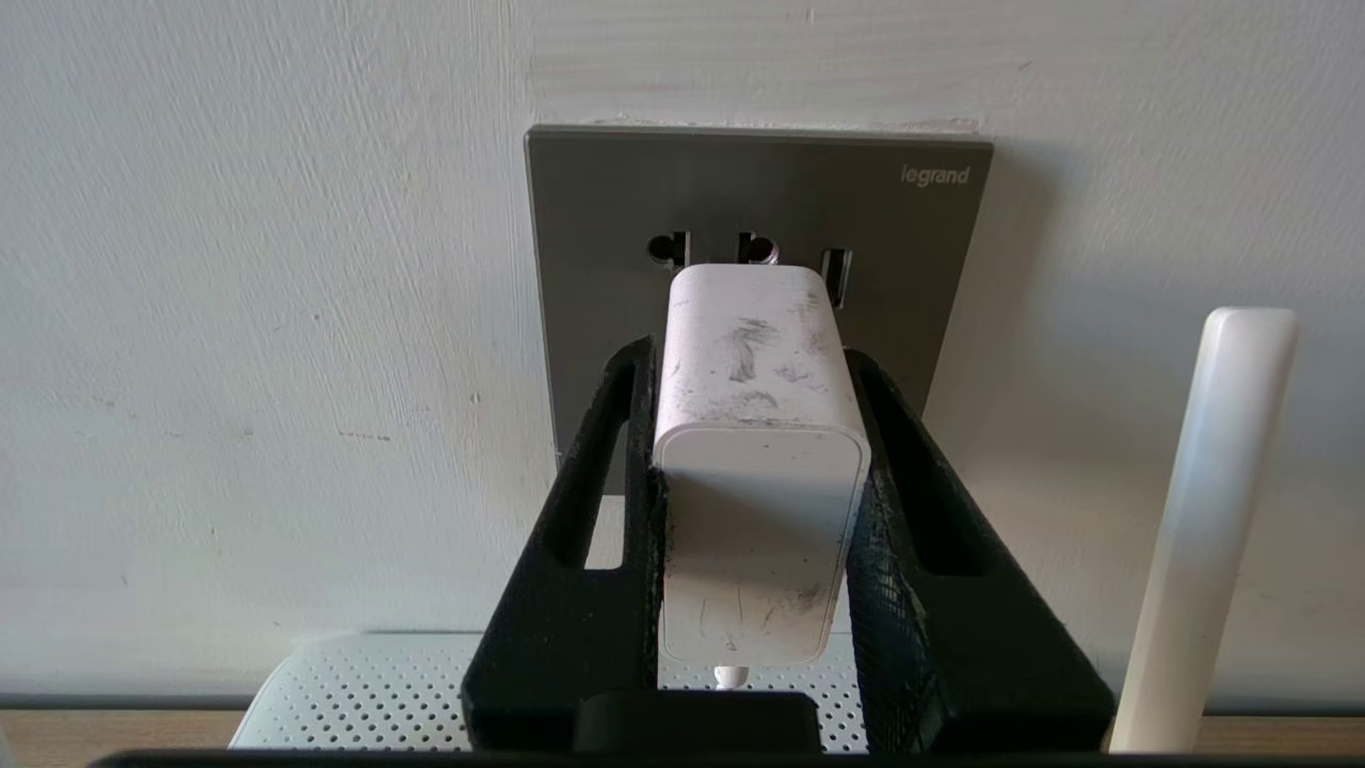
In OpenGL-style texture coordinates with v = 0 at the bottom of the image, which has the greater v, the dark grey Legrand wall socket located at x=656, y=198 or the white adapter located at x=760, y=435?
the dark grey Legrand wall socket
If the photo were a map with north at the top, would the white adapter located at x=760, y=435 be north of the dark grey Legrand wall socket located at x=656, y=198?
no
